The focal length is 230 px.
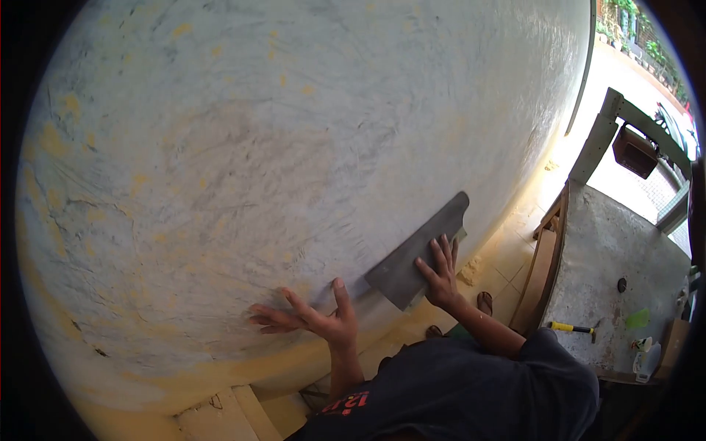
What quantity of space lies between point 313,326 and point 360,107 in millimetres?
277

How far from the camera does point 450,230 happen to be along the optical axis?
1.437ft

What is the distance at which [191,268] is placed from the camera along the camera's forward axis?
0.485 feet

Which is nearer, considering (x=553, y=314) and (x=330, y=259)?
(x=330, y=259)

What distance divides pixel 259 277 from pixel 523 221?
172.9 cm

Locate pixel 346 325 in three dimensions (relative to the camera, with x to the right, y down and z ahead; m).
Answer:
(-0.022, 0.164, 0.308)

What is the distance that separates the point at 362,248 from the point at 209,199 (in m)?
0.207

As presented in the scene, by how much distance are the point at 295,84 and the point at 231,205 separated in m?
0.093

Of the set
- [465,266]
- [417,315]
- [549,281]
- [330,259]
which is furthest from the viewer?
[465,266]

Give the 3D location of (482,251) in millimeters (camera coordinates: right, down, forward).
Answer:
(840, 254, 1396)

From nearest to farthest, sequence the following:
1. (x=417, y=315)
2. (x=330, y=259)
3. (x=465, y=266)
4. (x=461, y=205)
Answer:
(x=330, y=259) → (x=461, y=205) → (x=417, y=315) → (x=465, y=266)

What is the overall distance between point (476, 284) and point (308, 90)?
5.016 feet

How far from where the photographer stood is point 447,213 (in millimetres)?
384

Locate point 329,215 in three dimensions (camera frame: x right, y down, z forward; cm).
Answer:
(-3.0, 0.1, 21.5)

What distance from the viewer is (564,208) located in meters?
0.716

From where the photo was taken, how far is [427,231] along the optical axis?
373mm

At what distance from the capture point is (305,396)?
1339 mm

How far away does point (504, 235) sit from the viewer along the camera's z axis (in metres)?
1.373

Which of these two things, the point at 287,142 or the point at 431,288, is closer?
the point at 287,142

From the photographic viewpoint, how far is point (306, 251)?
0.759 ft

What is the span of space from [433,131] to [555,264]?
885mm

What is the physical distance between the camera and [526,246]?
1286 millimetres

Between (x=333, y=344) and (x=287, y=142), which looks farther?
(x=333, y=344)
